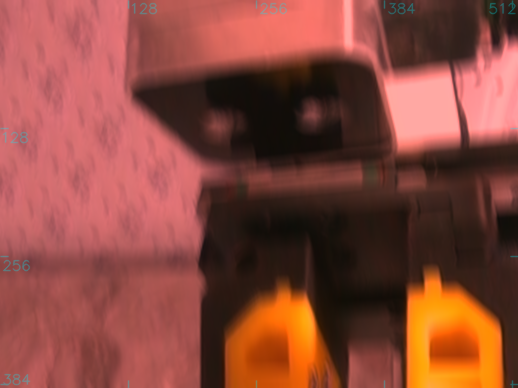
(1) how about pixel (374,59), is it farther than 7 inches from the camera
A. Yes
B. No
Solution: B. No
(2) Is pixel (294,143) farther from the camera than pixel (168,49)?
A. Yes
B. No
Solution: A. Yes
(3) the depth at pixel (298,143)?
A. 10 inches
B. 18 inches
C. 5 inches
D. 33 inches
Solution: C. 5 inches
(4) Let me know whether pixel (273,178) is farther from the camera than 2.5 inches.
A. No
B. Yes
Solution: B. Yes
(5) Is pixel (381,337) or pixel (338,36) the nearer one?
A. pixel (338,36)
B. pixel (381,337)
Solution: A. pixel (338,36)
